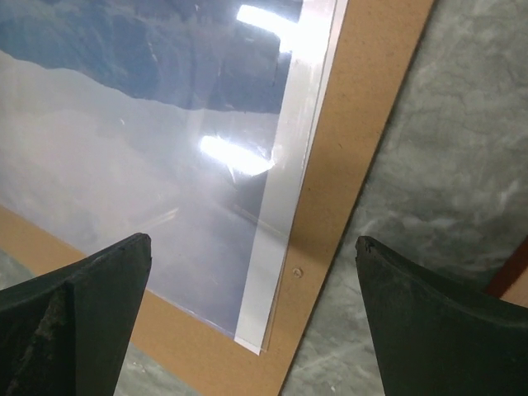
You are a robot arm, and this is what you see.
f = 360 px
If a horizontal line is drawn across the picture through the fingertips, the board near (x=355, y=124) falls above it.
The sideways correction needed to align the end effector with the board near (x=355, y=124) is 39 mm right.
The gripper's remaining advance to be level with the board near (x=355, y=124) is 26 mm.
